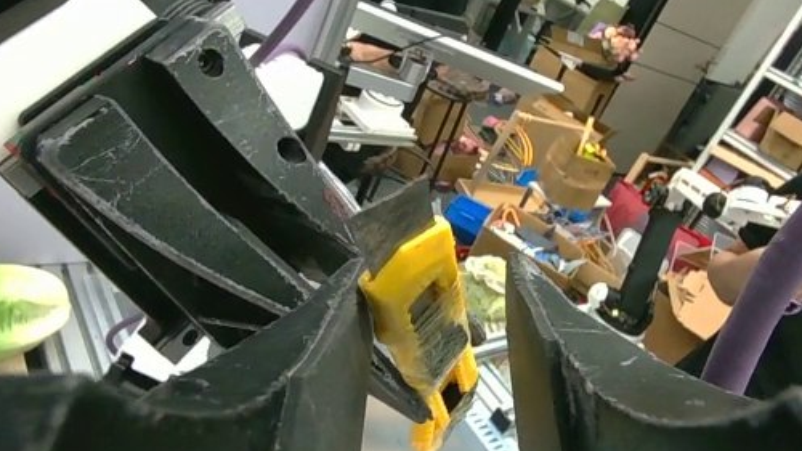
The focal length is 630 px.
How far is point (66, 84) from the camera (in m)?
0.166
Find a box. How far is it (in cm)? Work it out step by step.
Position in the image: (789, 140)
Edge pixels: (776, 161), (799, 121)
Size in the image = √((799 − 776)² + (161 − 121)²) = 46 px
Actual size ≈ 22.8 cm
Depth = focal length × actual size ÷ size in the image = 630 × 22.8 ÷ 46 = 312.3 cm
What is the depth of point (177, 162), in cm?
18.2
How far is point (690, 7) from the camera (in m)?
4.125
